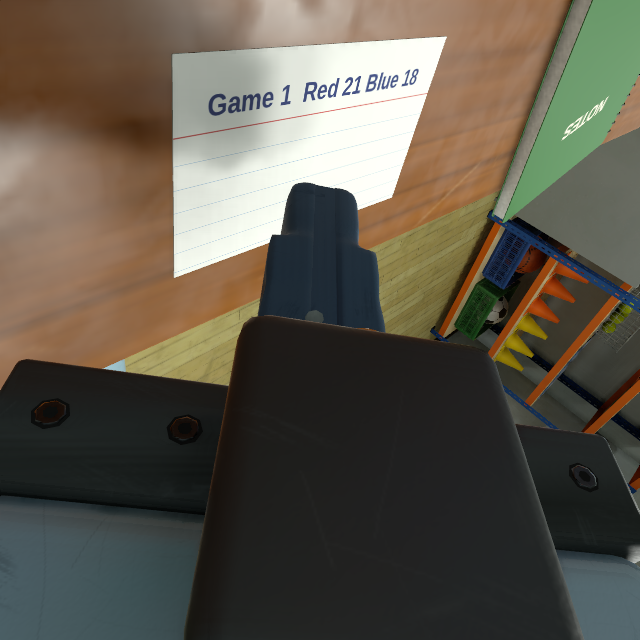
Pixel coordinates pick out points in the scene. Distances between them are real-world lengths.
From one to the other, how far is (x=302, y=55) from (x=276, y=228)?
0.067 m

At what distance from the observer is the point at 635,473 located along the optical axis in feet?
9.441

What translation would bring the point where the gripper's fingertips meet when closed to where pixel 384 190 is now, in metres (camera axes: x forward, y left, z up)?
(0.089, -0.033, 0.034)

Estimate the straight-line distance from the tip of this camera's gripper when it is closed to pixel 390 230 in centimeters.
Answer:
13.1

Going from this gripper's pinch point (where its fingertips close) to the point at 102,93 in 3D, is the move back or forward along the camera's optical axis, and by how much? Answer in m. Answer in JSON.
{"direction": "back", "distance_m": 0.034}

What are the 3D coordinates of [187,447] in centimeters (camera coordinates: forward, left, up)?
(6.6, 1.8, -1.7)

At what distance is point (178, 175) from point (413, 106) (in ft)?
0.387

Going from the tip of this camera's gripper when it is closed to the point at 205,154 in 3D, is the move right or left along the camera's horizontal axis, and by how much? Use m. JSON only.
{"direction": "left", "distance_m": 0.035}

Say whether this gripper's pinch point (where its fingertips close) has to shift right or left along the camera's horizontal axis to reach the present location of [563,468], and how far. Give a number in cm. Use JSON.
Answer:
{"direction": "right", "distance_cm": 3.9}

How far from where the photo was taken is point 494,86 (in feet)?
0.844

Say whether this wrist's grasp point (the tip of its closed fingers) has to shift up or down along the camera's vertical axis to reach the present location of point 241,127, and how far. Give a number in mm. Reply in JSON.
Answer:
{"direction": "up", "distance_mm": 31}

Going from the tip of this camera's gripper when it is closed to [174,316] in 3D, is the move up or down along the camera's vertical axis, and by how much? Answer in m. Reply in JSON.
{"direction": "down", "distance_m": 0.029}

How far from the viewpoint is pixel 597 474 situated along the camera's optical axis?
0.253ft

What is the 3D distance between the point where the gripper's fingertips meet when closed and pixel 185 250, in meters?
0.050

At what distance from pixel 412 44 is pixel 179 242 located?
4.65 inches

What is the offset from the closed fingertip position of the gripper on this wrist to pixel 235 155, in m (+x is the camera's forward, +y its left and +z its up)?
(0.007, 0.027, 0.024)

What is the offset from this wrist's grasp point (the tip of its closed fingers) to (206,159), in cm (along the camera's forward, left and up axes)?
(0.0, 3.5, 2.1)

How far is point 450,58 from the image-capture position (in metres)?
0.214

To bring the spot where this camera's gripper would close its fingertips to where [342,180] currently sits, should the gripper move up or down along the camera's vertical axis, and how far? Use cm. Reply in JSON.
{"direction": "up", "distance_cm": 3.1}

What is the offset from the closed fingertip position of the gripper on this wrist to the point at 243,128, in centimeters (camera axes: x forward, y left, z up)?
(0.3, 2.3, 3.1)
